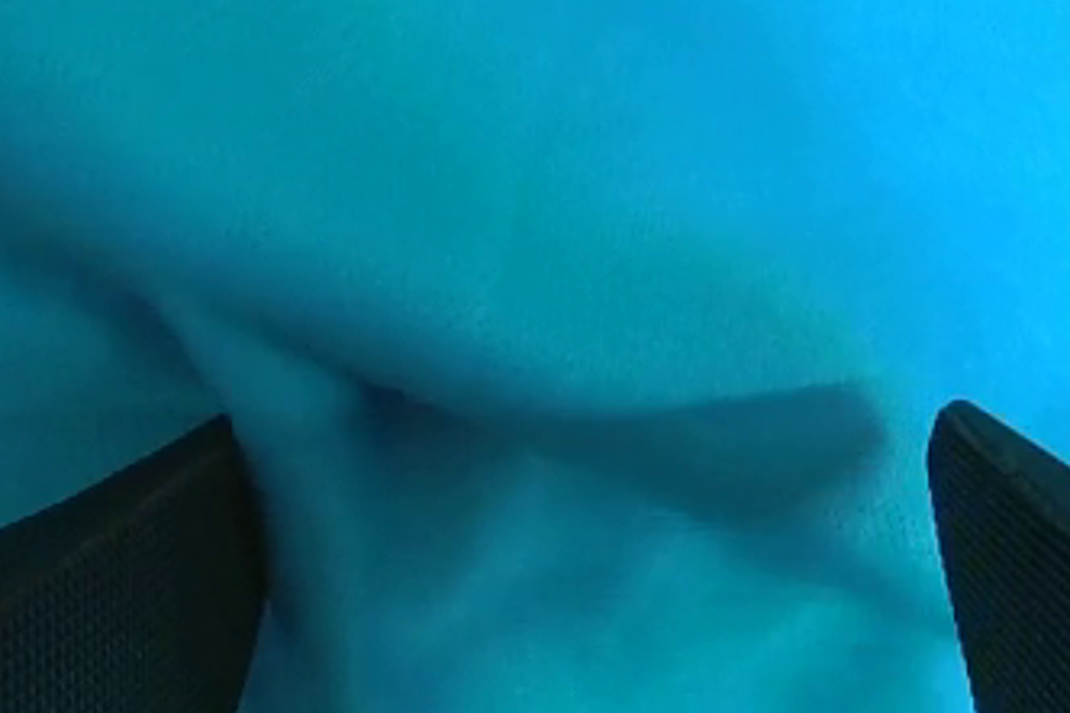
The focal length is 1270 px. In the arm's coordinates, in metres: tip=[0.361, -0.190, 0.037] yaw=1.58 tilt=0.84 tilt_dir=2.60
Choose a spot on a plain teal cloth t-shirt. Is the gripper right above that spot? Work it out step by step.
Plain teal cloth t-shirt: at (549, 1)
Where the gripper would land: (581, 422)
Gap right in the picture ≈ -0.002 m
Gap up in the picture ≈ 0.050 m
Picture right, in the arm's axes = (cos(yaw), sin(yaw)) = (cos(1.58), sin(1.58)) = (-0.009, 1.000)
Picture up, in the arm's axes = (-sin(yaw), cos(yaw)) = (-1.000, -0.009)
Move = gap right × picture right + gap up × picture up = -0.002 × (-0.009, 1.000) + 0.050 × (-1.000, -0.009) = (-0.050, -0.002) m
Goal = tip + move = (0.361, -0.190) + (-0.050, -0.002) = (0.311, -0.192) m
Distance to move = √((-0.050)² + (-0.002)²) = 0.050 m
Lined up (within 0.02 m)? 0.050 ≥ 0.02, so no
